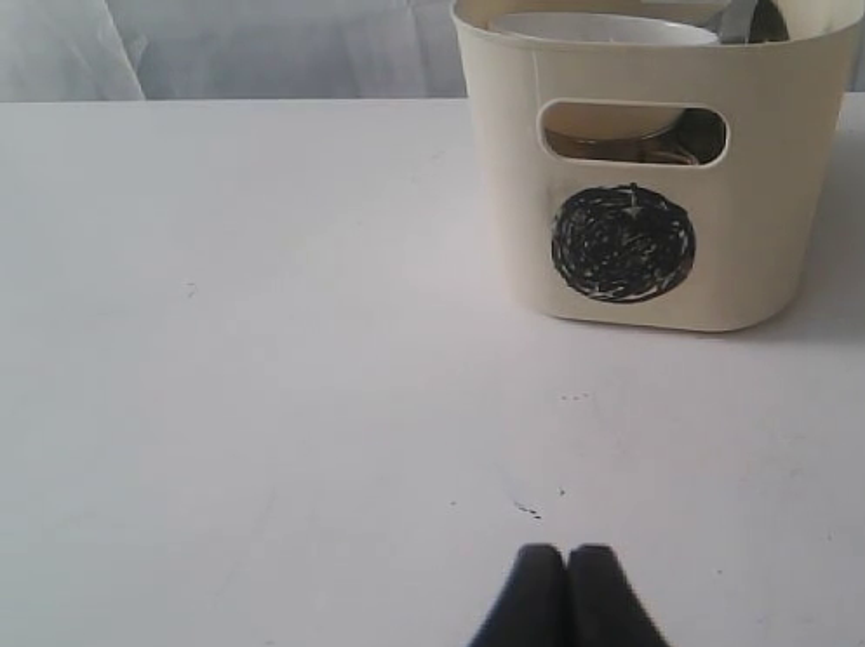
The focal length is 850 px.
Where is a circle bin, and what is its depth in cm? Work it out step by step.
Pixel: (690, 247)
Edge pixels: (482, 166), (825, 166)
Span in the image = 825 - 482 = 343 px
Actual span ≈ 15.1 cm
Distance from the camera = focal length × actual span / span in the image = 850 × 15.1 / 343 = 37.4 cm
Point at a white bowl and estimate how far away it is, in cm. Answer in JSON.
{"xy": [597, 122], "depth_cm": 37.7}
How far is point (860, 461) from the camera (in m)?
0.349
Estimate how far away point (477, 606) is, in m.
0.300
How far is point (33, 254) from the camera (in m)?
0.516
